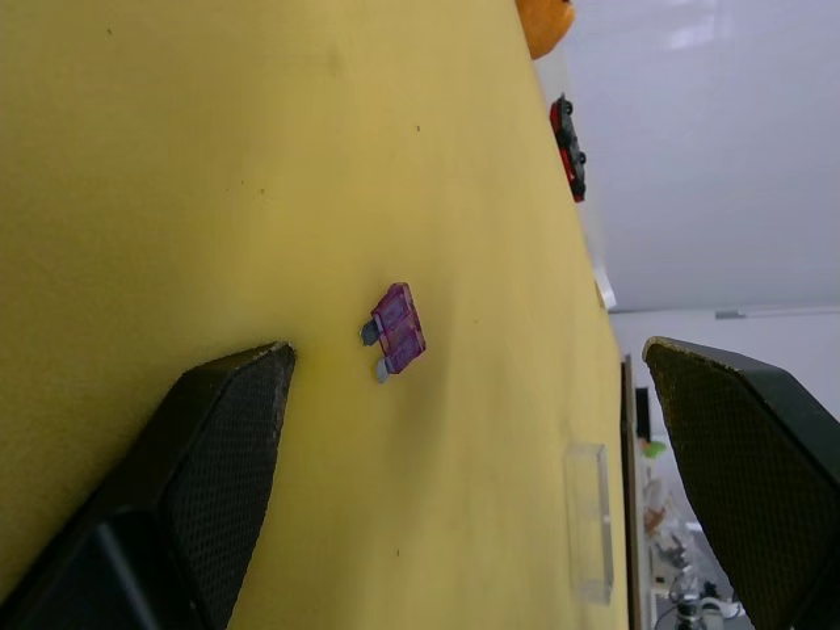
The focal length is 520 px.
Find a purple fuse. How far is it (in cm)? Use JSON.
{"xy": [395, 324], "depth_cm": 13.1}
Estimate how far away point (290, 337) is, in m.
0.101
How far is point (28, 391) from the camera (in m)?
0.061
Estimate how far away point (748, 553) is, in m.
0.067
